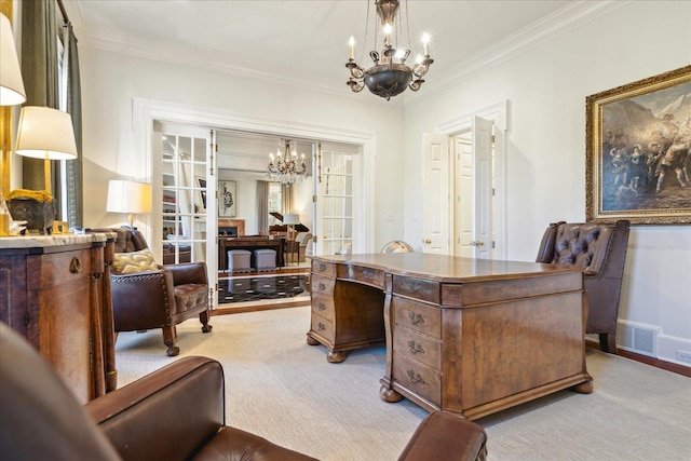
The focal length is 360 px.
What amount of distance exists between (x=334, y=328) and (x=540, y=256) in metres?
2.00

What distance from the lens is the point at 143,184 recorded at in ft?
11.7

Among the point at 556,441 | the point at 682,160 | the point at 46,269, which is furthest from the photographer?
the point at 682,160

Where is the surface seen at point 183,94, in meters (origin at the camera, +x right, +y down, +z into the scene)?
(-1.88, -1.58, 4.14)

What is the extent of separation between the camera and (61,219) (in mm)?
2879

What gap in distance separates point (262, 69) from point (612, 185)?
156 inches

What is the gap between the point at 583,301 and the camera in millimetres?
2119

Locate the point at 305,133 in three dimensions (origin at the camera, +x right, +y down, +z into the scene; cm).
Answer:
(-55, -131, 482)

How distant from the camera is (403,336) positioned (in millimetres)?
1996

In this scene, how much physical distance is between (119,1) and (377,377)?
391cm

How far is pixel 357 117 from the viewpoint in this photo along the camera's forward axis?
5219 mm

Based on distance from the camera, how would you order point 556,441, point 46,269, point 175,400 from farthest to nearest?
point 556,441 > point 46,269 > point 175,400

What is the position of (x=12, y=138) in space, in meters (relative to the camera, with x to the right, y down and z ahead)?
(-2.04, -0.56, 2.19)

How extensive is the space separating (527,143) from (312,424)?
3.44 metres

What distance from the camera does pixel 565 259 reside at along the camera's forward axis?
304cm

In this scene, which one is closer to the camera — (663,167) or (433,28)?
(663,167)

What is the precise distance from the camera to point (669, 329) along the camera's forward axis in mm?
2729

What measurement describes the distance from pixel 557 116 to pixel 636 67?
26.8 inches

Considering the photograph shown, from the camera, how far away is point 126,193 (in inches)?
135

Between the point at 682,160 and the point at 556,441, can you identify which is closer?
the point at 556,441

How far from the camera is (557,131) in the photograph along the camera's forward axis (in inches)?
137

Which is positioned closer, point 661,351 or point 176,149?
point 661,351

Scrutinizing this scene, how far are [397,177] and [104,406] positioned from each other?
508cm
